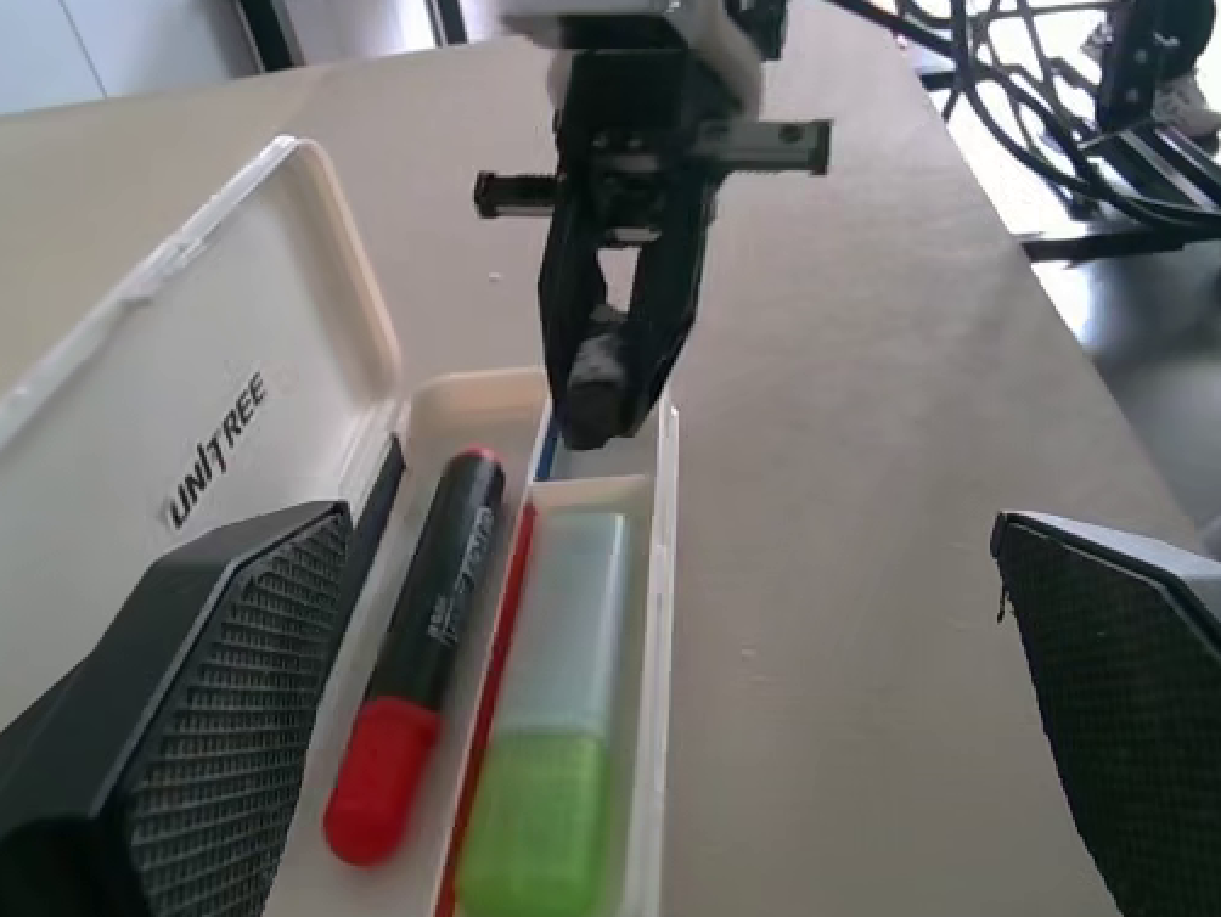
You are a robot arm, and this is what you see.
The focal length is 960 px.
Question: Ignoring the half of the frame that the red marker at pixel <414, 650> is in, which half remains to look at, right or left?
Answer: right

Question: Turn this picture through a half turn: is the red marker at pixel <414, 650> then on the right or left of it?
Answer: right

